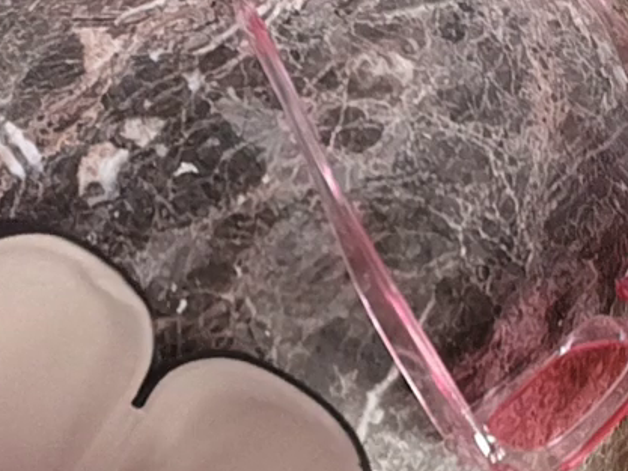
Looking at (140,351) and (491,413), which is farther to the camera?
(491,413)

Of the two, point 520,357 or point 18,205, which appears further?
point 520,357

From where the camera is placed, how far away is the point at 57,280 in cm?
11.5

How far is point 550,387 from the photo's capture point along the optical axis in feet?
0.51

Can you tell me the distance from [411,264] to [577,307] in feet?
0.22

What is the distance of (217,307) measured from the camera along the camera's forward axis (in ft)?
0.43

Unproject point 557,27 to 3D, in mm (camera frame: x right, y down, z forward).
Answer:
(96, -85, 180)

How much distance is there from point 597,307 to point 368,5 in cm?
13.1

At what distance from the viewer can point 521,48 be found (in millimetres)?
172

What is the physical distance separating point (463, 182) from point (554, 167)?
41mm

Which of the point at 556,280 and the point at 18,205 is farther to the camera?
the point at 556,280

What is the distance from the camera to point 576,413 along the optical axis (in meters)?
0.16

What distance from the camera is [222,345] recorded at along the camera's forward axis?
0.13 meters

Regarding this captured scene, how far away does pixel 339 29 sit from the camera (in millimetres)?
151

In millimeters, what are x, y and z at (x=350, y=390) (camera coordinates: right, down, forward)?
(10, 42, 137)

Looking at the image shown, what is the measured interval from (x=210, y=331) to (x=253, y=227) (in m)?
0.03

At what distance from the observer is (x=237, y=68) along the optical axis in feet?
0.46

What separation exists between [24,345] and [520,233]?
0.15 metres

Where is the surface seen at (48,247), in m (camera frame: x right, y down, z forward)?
(-0.065, 0.002, 0.115)

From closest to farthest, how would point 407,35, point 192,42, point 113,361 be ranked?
1. point 113,361
2. point 192,42
3. point 407,35

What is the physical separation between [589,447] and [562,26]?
0.16 metres

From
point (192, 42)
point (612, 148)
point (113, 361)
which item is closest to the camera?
point (113, 361)

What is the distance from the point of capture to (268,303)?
13.4 cm
